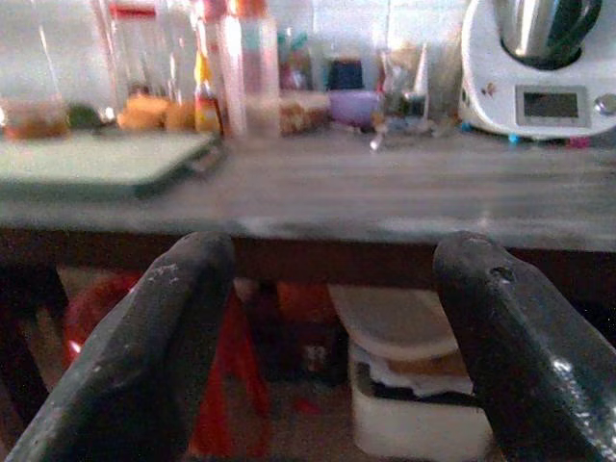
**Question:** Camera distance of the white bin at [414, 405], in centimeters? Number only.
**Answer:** 76.9

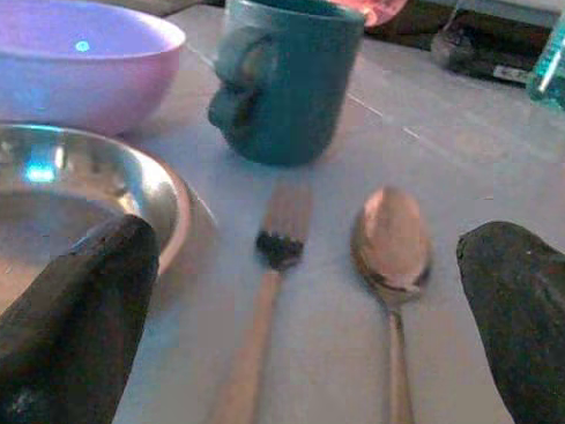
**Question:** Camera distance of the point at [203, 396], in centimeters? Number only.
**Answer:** 14.3

